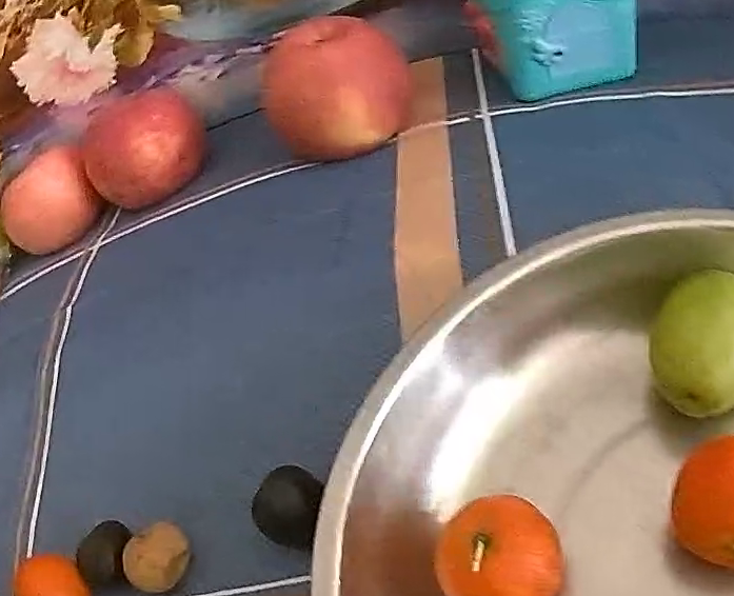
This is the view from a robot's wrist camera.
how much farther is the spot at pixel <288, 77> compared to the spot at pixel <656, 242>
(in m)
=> About 0.107 m.
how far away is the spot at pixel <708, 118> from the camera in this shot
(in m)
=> About 0.279 m.
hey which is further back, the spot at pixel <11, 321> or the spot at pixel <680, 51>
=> The spot at pixel <11, 321>.
